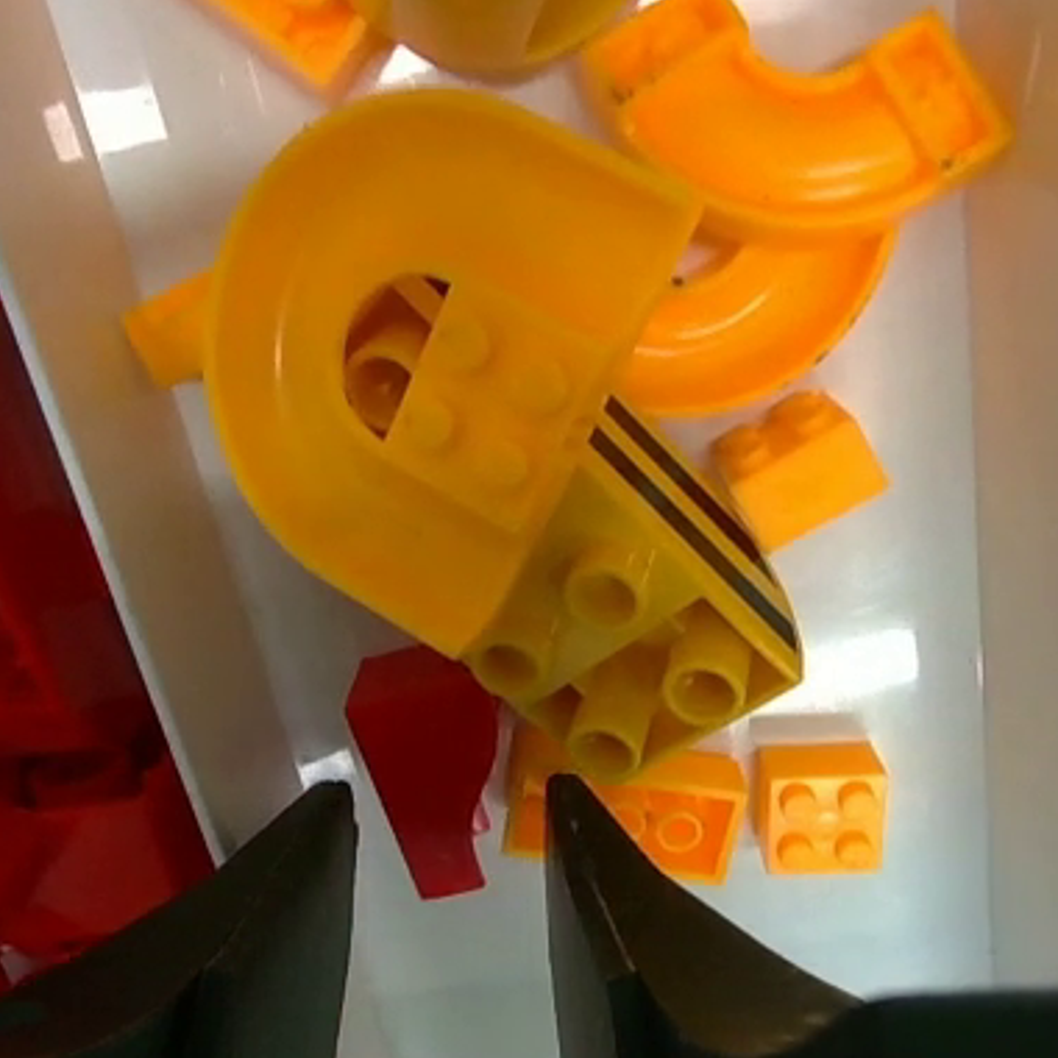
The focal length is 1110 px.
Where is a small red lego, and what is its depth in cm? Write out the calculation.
Position in the image: (421, 719)
Endpoints: (379, 792), (497, 742)
Size in pixels = sqrt((497 - 379)^2 + (792 - 742)^2) = 128 px
True size: about 1.7 cm
Depth = focal length * true size / size in pixels = 1110 * 1.7 / 128 = 14.7 cm
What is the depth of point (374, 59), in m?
0.12
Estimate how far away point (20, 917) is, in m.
0.14
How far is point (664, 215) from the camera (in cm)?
9.7
